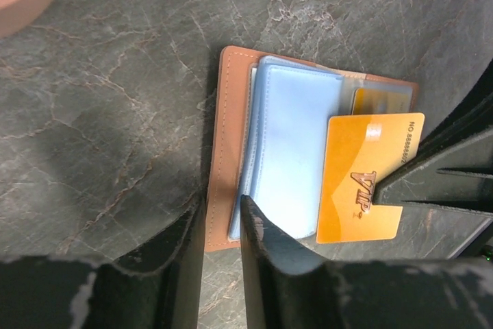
### When the gold card seen at (x=372, y=140) is dragged toward the photo's centre, which side of it trails, right or left?
Right.

### In the camera image, if the gripper moves a little to the right, is it moving toward or away from the gold card seen at (x=372, y=140)?
Toward.

